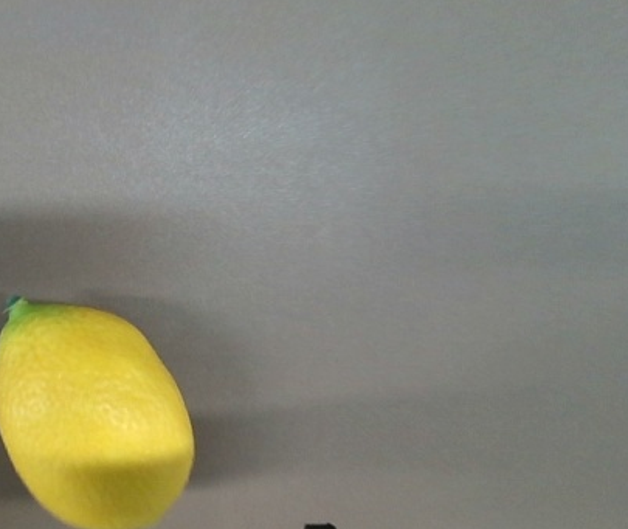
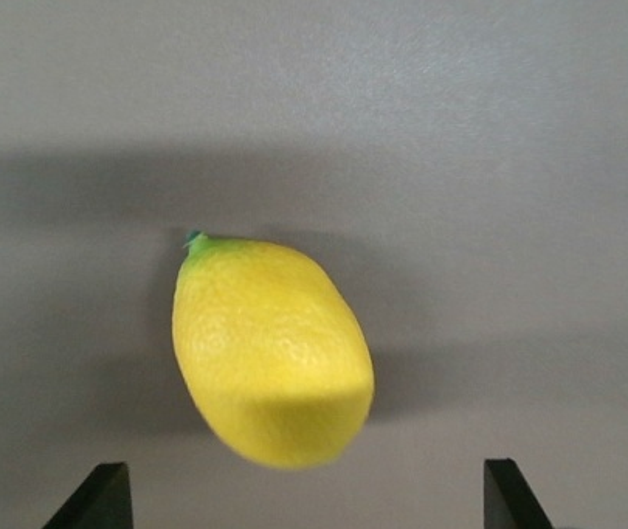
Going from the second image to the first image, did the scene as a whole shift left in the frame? yes
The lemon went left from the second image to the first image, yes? yes
